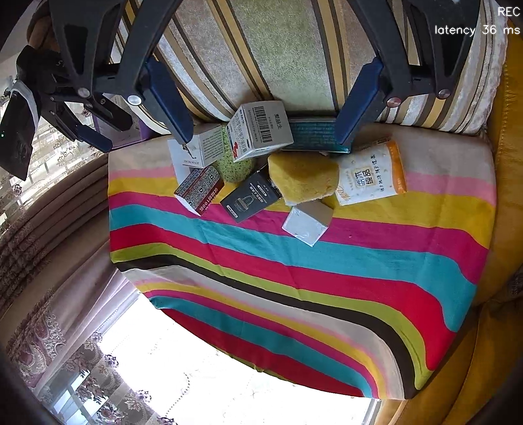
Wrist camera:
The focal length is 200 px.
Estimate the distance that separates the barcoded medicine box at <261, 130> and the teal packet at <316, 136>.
52 millimeters
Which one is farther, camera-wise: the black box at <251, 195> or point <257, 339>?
point <257, 339>
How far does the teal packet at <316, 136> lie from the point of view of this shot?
170 millimeters
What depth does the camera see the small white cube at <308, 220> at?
216 millimeters
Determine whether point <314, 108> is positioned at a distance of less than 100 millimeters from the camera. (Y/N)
N
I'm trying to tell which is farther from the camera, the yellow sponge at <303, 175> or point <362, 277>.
point <362, 277>
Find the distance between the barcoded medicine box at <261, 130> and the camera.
155 millimeters
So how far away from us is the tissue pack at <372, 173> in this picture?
163 millimeters
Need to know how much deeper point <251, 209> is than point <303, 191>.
82 millimeters
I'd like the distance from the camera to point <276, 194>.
213 millimeters
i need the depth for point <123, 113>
137 millimeters
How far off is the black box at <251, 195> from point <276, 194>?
32 millimeters
